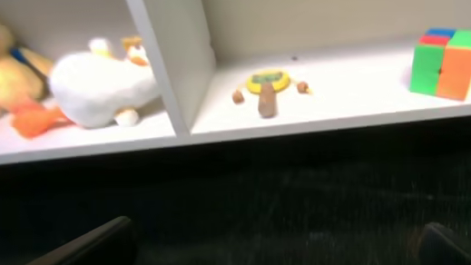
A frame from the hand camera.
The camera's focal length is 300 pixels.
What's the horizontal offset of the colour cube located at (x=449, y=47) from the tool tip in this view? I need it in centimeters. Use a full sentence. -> The horizontal offset in the image from the tool tip to the colour cube located at (x=449, y=47) is 14.5 cm right.
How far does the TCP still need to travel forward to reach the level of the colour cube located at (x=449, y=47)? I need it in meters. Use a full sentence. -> The fingertips would come level with the colour cube located at (x=449, y=47) after a forward move of 0.191 m.
